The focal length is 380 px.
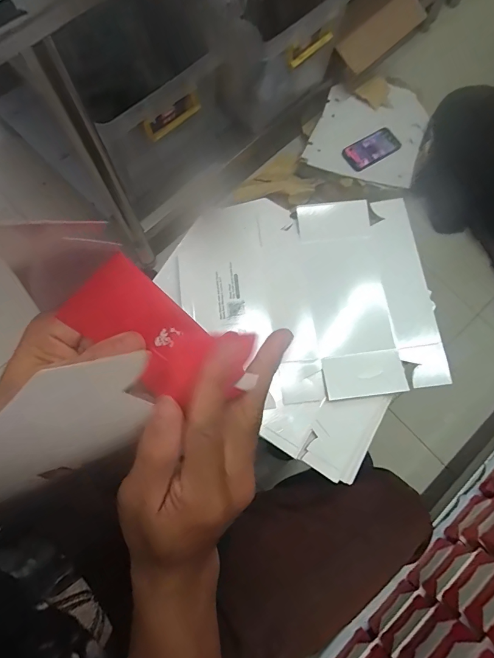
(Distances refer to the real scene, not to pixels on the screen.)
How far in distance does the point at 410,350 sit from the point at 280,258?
22.6 centimetres

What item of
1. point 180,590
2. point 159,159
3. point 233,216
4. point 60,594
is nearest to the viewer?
point 180,590

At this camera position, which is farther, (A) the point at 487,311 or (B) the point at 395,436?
(A) the point at 487,311

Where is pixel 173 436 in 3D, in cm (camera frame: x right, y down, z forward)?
(-4.1, 6.0, 21.3)

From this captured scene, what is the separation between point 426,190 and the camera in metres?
1.159

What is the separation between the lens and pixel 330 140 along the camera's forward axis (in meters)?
1.091

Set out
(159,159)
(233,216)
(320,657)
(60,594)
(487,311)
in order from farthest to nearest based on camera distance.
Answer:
1. (487,311)
2. (159,159)
3. (320,657)
4. (233,216)
5. (60,594)

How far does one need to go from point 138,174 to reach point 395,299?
0.774 metres

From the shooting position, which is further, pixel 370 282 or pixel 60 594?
pixel 370 282

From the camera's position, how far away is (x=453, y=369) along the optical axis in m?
1.083

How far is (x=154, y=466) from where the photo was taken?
0.698ft

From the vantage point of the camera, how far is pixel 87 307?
0.230 meters

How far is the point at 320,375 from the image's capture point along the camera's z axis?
521 mm

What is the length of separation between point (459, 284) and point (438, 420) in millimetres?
409

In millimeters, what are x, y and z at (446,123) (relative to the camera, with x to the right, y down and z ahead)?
(567, -584, 1085)

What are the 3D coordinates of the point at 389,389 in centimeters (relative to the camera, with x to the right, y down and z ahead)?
(19.0, 8.0, 50.8)

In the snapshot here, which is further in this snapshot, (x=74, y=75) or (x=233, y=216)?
(x=74, y=75)

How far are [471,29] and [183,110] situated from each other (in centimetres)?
136.9

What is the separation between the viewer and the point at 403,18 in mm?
1066

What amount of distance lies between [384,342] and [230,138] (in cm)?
75.2

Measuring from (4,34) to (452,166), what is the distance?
1.110 meters

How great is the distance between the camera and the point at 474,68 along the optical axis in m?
1.446

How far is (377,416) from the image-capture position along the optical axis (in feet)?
1.661
